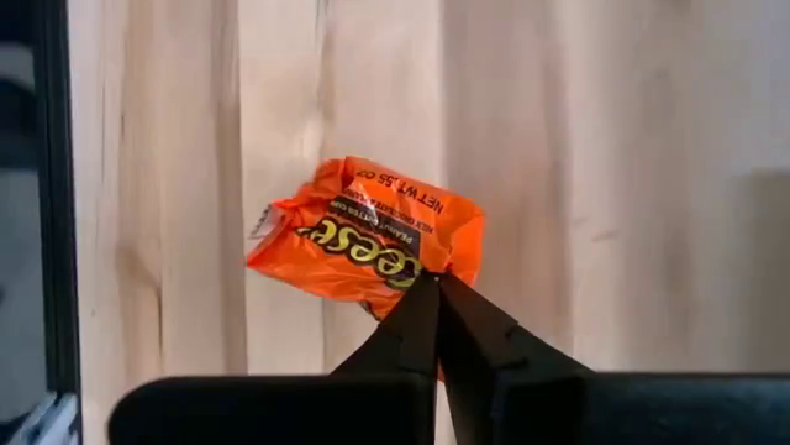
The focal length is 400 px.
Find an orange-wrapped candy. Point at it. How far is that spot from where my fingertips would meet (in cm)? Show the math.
Where the fingertips would meet: pixel (441, 291), depth ≈ 10.9 cm
Orange-wrapped candy: pixel (372, 228), depth ≈ 11.0 cm
Ahead = object depth - fingertip depth = 11.0 - 10.9 = 0.1 cm
Right of the fingertips ≈ -1.9 cm
Down from the fingertips ≈ -1.7 cm
Straight-line distance = √(ahead² + right² + down²) = √(0.1² + (-1.9)² + (-1.7)²) = 2.6 cm
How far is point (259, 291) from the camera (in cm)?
16.9
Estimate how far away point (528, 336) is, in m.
0.070
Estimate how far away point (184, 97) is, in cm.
17.5
